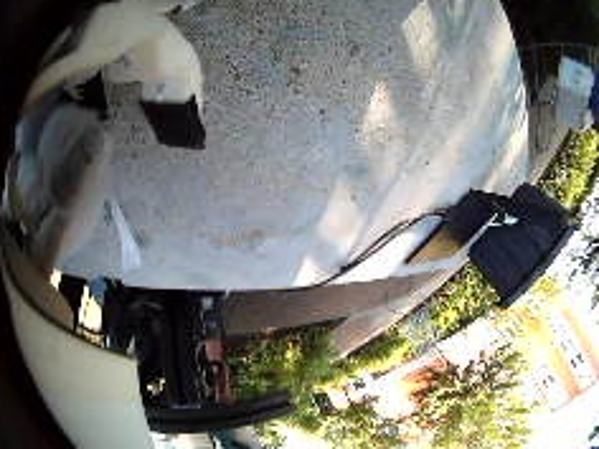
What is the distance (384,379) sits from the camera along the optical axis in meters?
4.699

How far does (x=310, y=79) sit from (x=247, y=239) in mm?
178

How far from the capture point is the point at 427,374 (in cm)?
355.5

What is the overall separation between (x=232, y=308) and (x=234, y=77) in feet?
4.640

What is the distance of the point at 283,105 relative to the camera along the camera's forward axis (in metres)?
0.138

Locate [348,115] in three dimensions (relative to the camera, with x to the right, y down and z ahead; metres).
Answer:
(0.041, -0.100, 0.155)

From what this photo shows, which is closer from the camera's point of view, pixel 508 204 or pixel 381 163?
pixel 381 163

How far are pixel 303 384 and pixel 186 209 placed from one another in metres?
2.164

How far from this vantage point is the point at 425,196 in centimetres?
26.8

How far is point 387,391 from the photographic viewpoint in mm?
4374

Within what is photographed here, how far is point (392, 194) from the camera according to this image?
243mm

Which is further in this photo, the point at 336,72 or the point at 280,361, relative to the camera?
the point at 280,361

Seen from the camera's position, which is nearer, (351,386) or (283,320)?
(283,320)

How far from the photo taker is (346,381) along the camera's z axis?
15.758 feet

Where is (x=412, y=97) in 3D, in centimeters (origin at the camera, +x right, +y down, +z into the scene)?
(11.0, -13.5, 15.0)

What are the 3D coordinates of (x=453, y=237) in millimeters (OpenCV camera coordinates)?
(415, 37, 411)

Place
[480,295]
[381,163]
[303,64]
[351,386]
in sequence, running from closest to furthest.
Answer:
[303,64], [381,163], [480,295], [351,386]

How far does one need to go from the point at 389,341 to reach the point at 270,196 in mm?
5696

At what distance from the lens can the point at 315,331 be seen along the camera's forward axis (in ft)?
6.924

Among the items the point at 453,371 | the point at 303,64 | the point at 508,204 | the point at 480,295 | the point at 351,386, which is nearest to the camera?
the point at 303,64

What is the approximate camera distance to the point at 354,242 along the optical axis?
29.7 centimetres

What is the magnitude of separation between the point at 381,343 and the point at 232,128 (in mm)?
5885

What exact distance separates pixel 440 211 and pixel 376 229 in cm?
14.8
